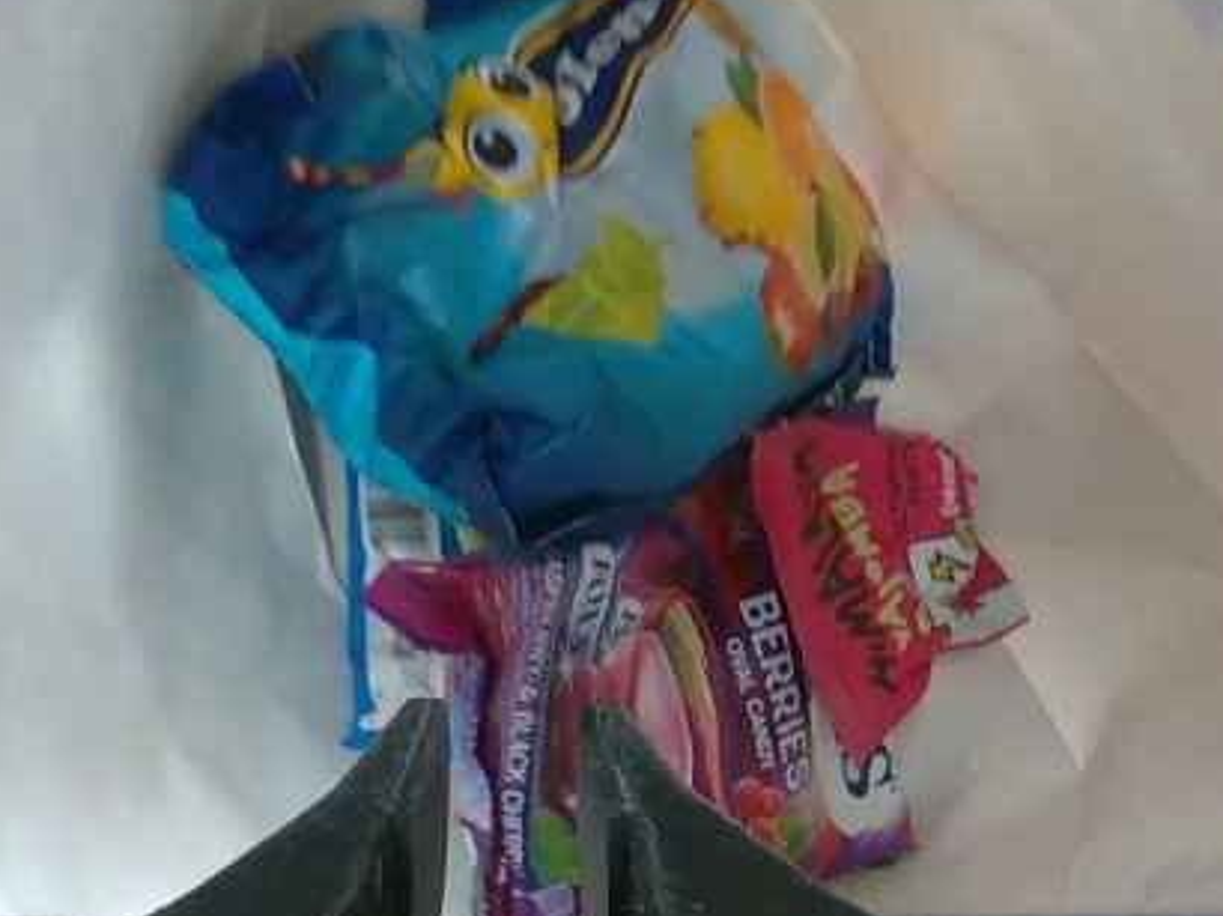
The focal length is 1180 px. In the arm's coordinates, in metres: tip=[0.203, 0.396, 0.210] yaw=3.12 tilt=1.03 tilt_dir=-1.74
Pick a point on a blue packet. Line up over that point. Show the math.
Blue packet: pixel (532, 222)
Spot straight below the gripper: (351, 731)
Gap right in the picture ≈ 0.034 m
Gap up in the picture ≈ 0.123 m
Picture right, in the arm's axes = (cos(yaw), sin(yaw)) = (cos(3.12), sin(3.12)) = (-1.000, 0.022)
Picture up, in the arm's axes = (-sin(yaw), cos(yaw)) = (-0.022, -1.000)
Move = gap right * picture right + gap up * picture up = 0.034 * (-1.000, 0.022) + 0.123 * (-0.022, -1.000) = (-0.037, -0.122) m
Goal = tip + move = (0.203, 0.396) + (-0.037, -0.122) = (0.166, 0.274) m
Distance to move = sqrt((-0.037)^2 + (-0.122)^2) = 0.127 m
Lined up before moving (within 0.02 m)? 0.127 >= 0.02, so no
